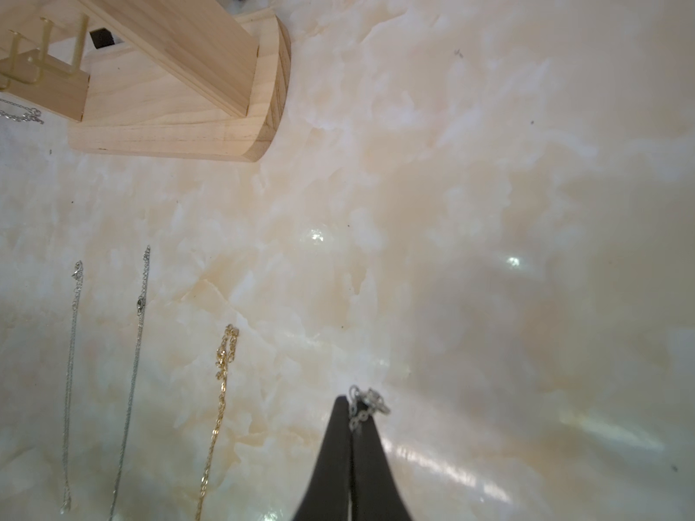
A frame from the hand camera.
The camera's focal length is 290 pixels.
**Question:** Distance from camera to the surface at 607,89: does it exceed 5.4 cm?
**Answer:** Yep.

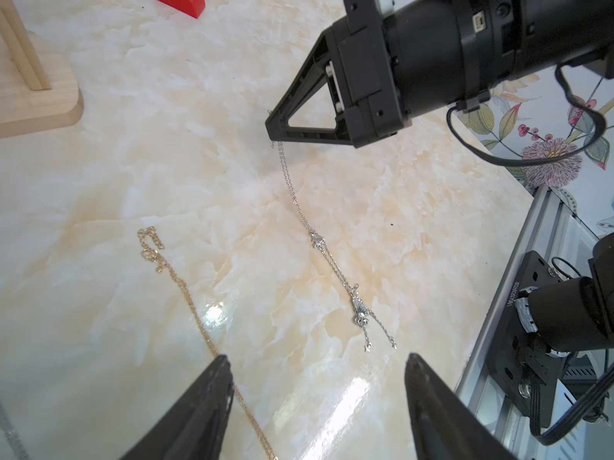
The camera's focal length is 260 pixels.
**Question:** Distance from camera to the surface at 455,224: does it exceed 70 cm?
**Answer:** Nope.

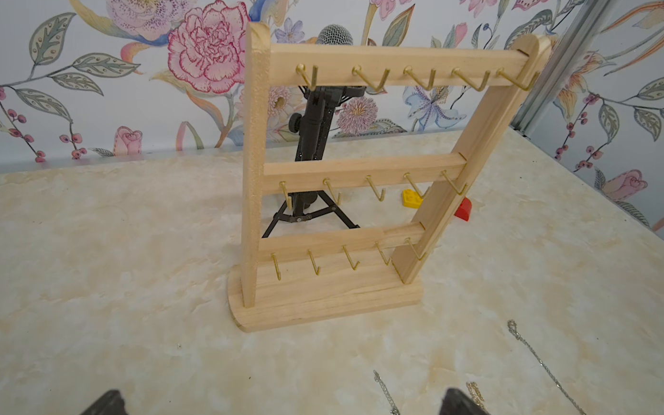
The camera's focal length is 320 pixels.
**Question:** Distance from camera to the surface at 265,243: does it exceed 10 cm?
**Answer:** Yep.

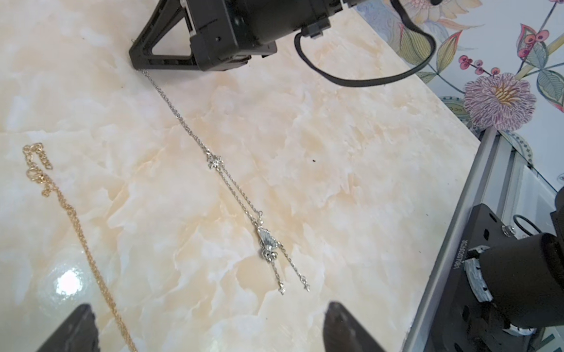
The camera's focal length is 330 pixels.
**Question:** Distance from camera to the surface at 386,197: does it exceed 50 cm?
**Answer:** Nope.

